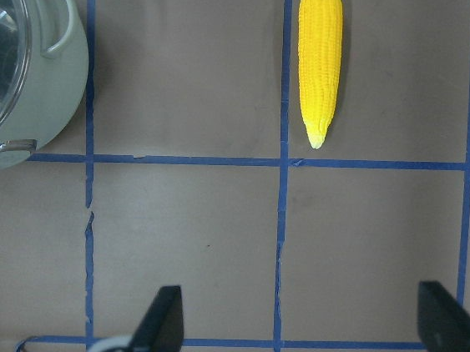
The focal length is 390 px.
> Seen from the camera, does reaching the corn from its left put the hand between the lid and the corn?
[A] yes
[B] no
A
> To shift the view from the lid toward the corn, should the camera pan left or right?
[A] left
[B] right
B
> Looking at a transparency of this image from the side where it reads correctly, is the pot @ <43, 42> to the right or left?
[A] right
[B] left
B
